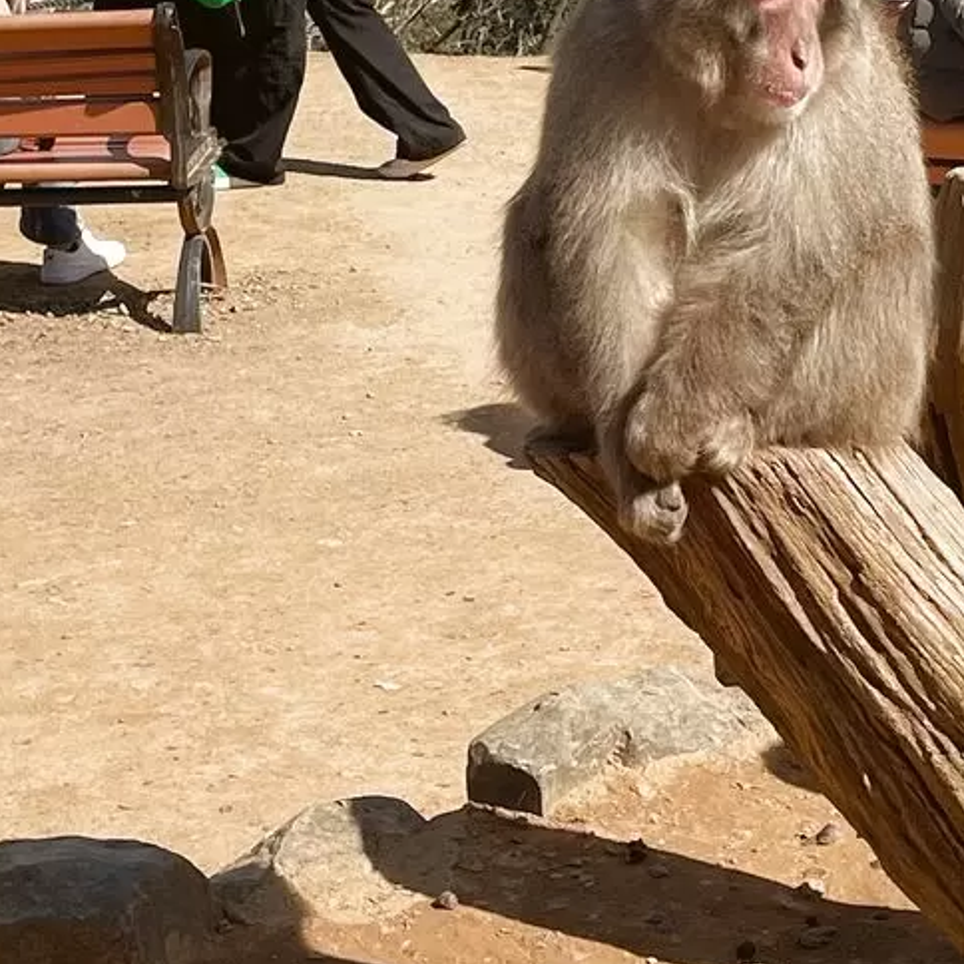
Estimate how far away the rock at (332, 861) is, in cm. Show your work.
Endpoints: (213, 875), (420, 859)
True size ~ 30.3 cm
Size in pixels = sqrt((420 - 213)**2 + (875 - 859)**2) = 208 px
Focal length ~ 2400 px
Depth = focal length * true size / size in pixels = 2400 * 30.3 / 208 = 349.6 cm
